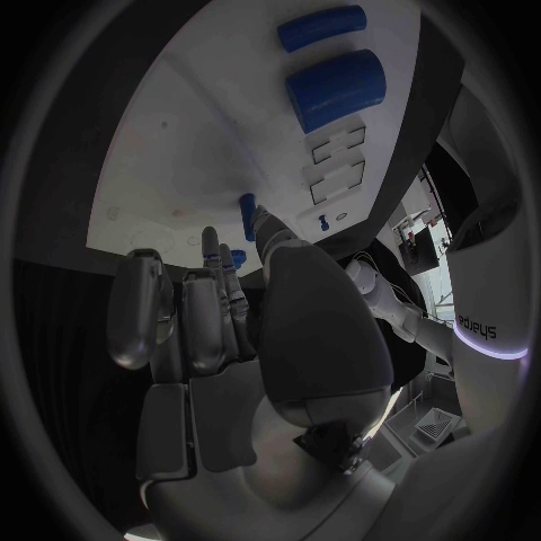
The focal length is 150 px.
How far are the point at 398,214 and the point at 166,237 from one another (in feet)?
6.192

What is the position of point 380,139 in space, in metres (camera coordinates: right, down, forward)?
(0.132, -0.122, 0.121)

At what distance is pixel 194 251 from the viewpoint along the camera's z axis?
23.9 centimetres

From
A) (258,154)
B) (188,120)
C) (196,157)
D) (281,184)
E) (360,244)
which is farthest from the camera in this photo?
(360,244)

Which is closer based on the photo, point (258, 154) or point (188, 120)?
point (188, 120)

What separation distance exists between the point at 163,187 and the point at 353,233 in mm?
469

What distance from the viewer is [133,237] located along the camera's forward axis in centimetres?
14.9

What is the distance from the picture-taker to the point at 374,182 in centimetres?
19.5

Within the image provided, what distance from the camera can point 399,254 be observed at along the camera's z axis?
1.311m

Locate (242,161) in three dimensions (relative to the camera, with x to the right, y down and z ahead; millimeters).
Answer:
(-19, -71, 111)

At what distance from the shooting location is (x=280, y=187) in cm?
16.8

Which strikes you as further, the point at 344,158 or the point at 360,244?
the point at 360,244

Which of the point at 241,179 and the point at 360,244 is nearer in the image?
the point at 241,179

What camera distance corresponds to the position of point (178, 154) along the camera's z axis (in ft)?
0.276

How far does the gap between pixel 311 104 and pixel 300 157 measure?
0.238 feet

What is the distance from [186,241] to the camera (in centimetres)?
20.6

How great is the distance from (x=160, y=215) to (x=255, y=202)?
97 millimetres

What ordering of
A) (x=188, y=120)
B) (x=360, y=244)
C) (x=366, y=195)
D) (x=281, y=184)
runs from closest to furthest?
(x=188, y=120), (x=281, y=184), (x=366, y=195), (x=360, y=244)

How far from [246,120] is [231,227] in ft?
0.379

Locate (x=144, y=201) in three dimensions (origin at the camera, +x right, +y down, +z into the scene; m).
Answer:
(-0.106, -0.048, 0.101)

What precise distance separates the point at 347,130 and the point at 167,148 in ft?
0.474

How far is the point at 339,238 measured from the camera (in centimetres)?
41.2

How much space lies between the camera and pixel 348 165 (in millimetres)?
132
